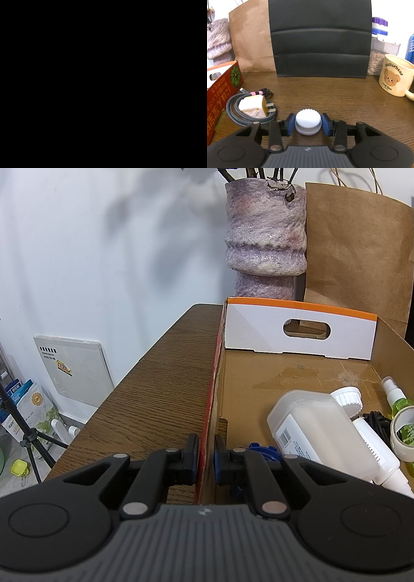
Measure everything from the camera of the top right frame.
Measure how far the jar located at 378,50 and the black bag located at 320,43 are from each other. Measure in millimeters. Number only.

163

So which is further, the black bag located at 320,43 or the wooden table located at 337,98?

black bag

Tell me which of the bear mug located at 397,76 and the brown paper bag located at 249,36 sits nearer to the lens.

bear mug

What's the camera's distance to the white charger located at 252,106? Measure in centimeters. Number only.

14.6

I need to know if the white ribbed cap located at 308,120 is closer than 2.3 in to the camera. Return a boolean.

false

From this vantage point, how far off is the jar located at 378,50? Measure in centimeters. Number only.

24.7

